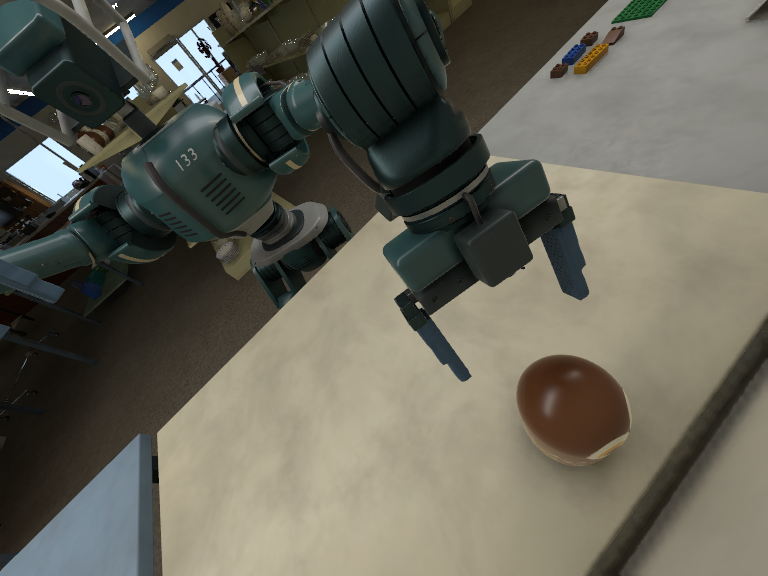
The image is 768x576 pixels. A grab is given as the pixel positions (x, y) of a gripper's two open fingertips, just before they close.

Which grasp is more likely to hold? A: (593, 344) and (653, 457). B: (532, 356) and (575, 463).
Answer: B

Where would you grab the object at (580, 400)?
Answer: [[512, 401], [636, 407]]

